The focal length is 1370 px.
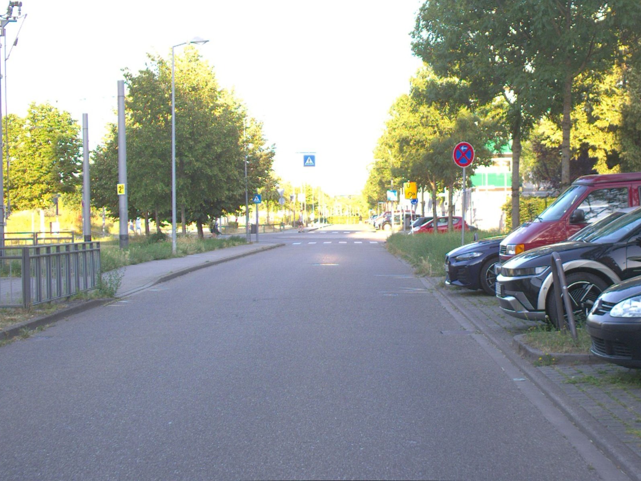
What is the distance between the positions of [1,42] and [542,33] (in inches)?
500

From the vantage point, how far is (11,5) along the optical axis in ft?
104

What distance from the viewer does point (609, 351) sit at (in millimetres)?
11698

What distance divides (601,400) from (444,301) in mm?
12246

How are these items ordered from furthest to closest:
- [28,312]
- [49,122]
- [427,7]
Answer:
1. [49,122]
2. [427,7]
3. [28,312]

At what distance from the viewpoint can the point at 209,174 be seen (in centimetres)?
6178

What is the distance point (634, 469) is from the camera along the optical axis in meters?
8.04

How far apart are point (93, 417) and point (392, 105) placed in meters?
61.4

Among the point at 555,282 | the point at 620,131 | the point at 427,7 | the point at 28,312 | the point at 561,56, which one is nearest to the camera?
the point at 555,282

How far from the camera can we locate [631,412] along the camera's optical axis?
1014 centimetres

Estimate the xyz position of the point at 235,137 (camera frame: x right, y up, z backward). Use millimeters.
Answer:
(-3738, 4488, -60347)

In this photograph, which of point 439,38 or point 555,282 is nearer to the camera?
point 555,282

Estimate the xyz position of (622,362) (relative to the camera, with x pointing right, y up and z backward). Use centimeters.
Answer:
(246, -99, -1116)

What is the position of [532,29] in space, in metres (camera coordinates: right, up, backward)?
(4.19, 4.13, -27.03)

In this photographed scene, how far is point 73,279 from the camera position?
22.1 metres

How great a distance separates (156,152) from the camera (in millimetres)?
61133

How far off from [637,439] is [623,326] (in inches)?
82.6

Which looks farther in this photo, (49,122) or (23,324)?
(49,122)

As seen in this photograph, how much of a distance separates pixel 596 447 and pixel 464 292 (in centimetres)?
1577

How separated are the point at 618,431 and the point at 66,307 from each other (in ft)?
41.0

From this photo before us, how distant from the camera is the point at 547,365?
1305 centimetres

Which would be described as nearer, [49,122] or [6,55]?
[6,55]

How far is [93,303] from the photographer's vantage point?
2212 cm
